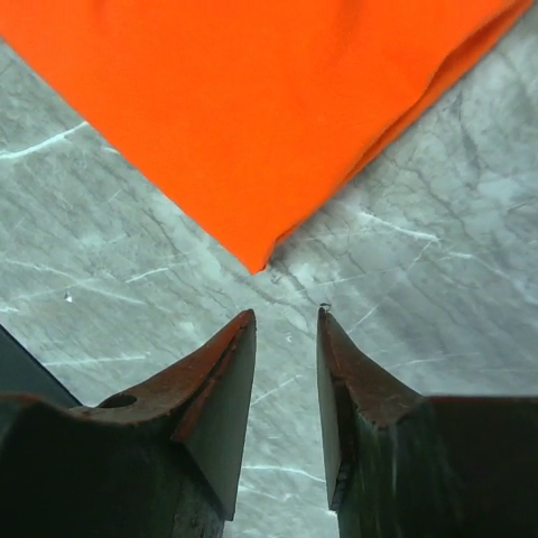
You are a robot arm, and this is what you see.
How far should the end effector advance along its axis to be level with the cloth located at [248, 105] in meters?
0.062 m
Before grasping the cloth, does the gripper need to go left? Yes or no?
yes
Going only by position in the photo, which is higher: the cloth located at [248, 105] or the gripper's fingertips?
the cloth located at [248, 105]
